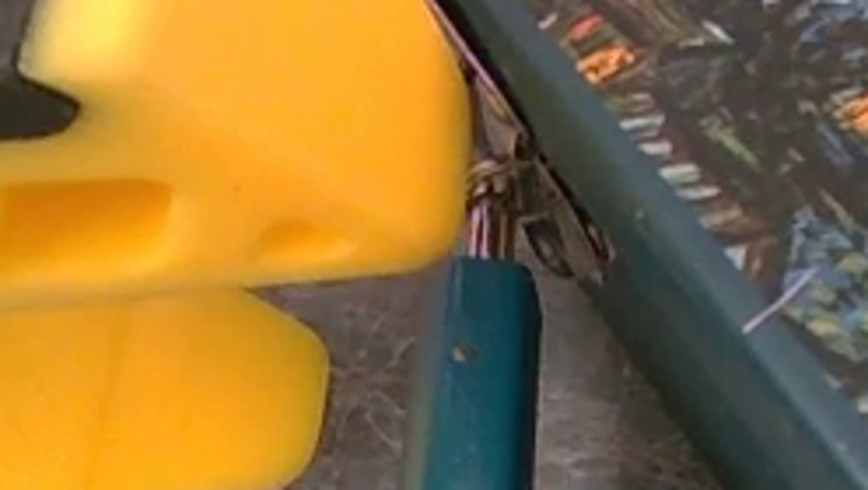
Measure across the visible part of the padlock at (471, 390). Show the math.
Physical size: about 1.0 cm
Opposite edges: (415, 388), (537, 394)
Size in pixels = sqrt((537 - 415)^2 + (394 - 388)^2) = 122 px
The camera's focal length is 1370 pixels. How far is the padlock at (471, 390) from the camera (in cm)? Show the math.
Distance from the camera = focal length * physical size / size in pixels = 1370 * 1.0 / 122 = 11.2 cm
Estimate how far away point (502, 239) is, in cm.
12.3
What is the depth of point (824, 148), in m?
0.083
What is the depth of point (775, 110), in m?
0.086
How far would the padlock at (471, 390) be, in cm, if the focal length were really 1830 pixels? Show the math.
Distance from the camera = focal length * physical size / size in pixels = 1830 * 1.0 / 122 = 15.0 cm
